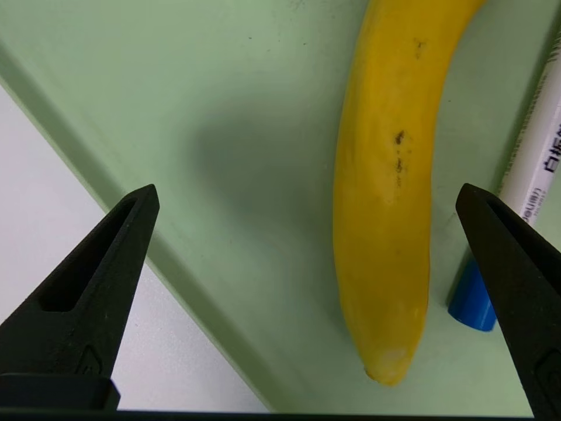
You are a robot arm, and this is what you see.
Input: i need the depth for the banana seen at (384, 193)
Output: 5 inches
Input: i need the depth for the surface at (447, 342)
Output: 7 inches
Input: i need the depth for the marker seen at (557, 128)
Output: 5 inches
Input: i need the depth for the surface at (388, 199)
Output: 5 inches
